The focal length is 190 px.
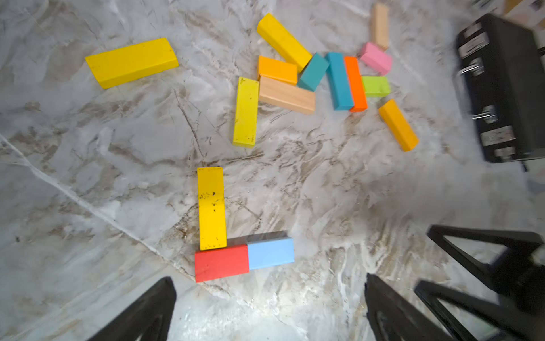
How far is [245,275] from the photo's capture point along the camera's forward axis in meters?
0.238

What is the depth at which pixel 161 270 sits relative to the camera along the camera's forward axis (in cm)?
21.3

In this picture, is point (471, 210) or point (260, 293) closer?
point (260, 293)

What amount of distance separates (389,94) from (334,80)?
0.135 metres

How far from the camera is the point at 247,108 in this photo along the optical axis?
0.258m

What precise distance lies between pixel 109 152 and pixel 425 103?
545 millimetres

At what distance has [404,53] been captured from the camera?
15.65 inches

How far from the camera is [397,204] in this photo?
33.0 cm

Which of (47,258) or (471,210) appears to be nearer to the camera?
(47,258)

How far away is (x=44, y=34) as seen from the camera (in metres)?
0.214

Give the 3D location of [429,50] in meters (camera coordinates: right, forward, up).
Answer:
(0.355, 0.423, 0.264)

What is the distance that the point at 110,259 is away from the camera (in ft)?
0.660

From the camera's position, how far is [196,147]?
0.244m

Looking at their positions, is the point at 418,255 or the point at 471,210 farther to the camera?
the point at 471,210

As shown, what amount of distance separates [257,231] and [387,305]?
0.187 meters

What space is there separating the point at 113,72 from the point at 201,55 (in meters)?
0.106

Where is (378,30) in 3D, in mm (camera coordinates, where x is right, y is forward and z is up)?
(208, 363, 262)
